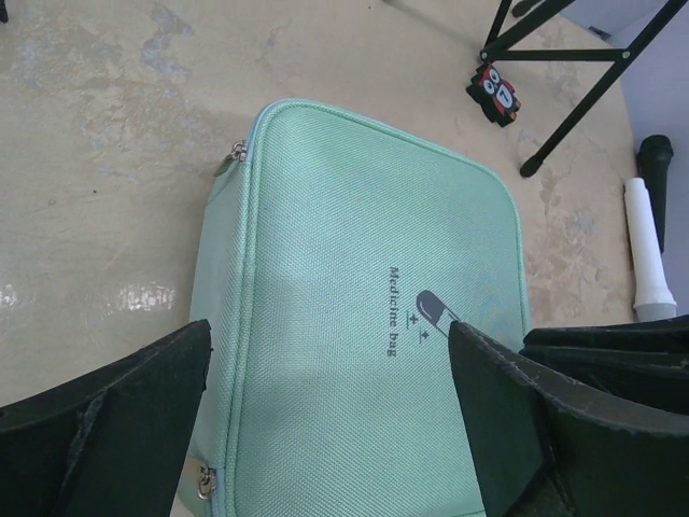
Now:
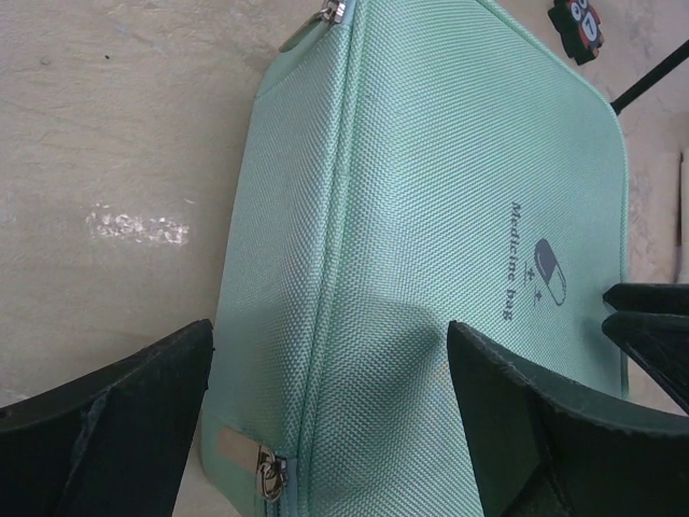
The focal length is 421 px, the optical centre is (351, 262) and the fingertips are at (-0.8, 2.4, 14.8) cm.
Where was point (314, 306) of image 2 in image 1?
[234, 357]
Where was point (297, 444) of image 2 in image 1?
[225, 458]
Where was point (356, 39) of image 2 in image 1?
[255, 170]
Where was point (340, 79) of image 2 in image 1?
[245, 198]
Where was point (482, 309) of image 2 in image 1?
[366, 351]
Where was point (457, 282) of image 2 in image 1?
[341, 333]
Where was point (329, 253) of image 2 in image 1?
[242, 321]
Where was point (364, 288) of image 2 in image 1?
[270, 342]
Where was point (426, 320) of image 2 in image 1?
[319, 362]
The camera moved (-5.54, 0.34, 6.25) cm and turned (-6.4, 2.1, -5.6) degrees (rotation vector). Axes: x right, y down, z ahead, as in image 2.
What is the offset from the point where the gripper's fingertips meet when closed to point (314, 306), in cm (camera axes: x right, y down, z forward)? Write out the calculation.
Same point in image 1: (234, 357)
Lens distortion: small
Corrected for the turn = (234, 357) rotated by (6.4, -2.1, 5.6) degrees = (213, 297)
Parallax in x = 213 - 314 = -101 px
Pixels from centre = 213 - 351 = -138 px
Depth = (focal length * move right - pixels from centre * move ahead) / parallax = (421 * (-5.54) - (-138) * 6.25) / (-101) = (-2332.34 - (-862.5)) / (-101) = -1469.84 / (-101) = 14.6 cm
Right of the camera = (x - centre x) * depth / focal length = (314 - 351) * 14.6 / 421 = -1.3 cm
Down from the camera = (y - centre y) * depth / focal length = (306 - 262) * 14.6 / 421 = 1.5 cm
From the fingertips = (right, down, depth) - fingertips = (-1.3, 1.5, 14.6) - (-0.8, 2.4, 14.8) = (-0.5, -0.9, -0.2) cm
Would closing now pinch that exact spot? maybe
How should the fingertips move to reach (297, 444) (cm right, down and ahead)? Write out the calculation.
Same point in image 1: (225, 458)
Lens distortion: small
Corrected for the turn = (225, 458) rotated by (6.4, -2.1, 5.6) degrees = (198, 392)
Parallax in x = 198 - 297 = -99 px
Pixels from centre = 198 - 351 = -153 px
Depth = (focal length * move right - pixels from centre * move ahead) / parallax = (421 * (-5.54) - (-153) * 6.25) / (-99) = (-2332.34 - (-956.25)) / (-99) = -1376.09 / (-99) = 13.9 cm
Right of the camera = (x - centre x) * depth / focal length = (297 - 351) * 13.9 / 421 = -1.8 cm
Down from the camera = (y - centre y) * depth / focal length = (444 - 262) * 13.9 / 421 = 6.0 cm
From the fingertips = (right, down, depth) - fingertips = (-1.8, 6.0, 13.9) - (-0.8, 2.4, 14.8) = (-1.0, 3.6, -0.9) cm
Would closing now pinch that exact spot? maybe
